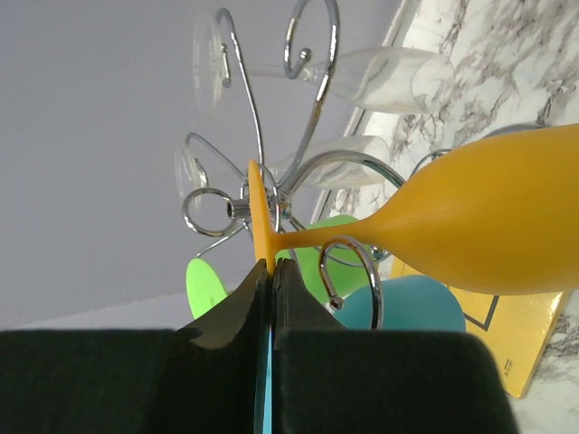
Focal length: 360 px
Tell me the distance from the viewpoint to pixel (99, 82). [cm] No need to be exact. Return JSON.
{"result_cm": 42}
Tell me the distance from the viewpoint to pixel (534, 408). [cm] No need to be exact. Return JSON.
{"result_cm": 40}
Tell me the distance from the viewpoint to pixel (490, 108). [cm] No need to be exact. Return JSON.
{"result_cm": 41}
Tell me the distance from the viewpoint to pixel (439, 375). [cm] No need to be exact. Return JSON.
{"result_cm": 3}
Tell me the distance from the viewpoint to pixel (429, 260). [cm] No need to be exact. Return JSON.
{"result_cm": 16}
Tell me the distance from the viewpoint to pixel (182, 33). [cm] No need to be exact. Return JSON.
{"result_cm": 43}
